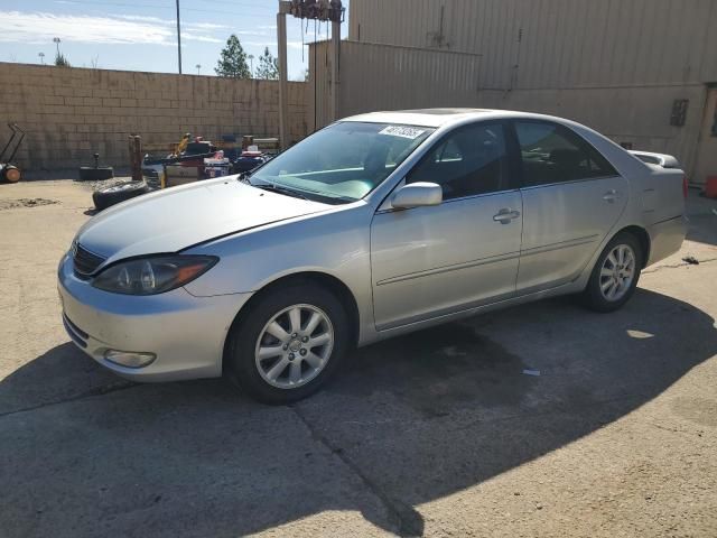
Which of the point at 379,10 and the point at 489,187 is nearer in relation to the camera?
the point at 489,187

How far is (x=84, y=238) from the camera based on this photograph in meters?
3.40

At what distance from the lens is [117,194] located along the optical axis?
8.08m

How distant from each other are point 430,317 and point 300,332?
955mm

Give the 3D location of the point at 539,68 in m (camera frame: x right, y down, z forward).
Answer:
(4.65, -5.14, 14.73)

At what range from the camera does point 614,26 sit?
1290cm

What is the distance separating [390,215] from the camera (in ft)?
11.1

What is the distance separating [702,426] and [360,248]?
2140 mm

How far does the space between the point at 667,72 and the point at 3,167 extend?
46.2ft

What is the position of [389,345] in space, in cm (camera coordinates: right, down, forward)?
(22, 56, 415)

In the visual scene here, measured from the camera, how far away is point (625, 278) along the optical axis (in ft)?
16.0

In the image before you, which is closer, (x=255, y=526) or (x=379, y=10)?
(x=255, y=526)

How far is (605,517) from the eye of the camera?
2455 millimetres

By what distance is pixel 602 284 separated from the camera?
4.74 m

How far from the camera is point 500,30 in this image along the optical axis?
613 inches

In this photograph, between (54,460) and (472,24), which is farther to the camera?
(472,24)

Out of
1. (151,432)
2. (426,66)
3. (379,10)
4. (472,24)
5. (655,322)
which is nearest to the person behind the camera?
(151,432)

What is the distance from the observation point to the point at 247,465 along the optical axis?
8.92ft

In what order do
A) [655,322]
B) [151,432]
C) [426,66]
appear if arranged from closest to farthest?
[151,432] → [655,322] → [426,66]

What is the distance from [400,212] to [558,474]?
1.65 m

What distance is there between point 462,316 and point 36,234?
572 centimetres

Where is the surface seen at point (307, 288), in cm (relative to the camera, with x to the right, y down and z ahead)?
(-28, 11, 315)

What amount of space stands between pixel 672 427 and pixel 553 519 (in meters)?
1.16
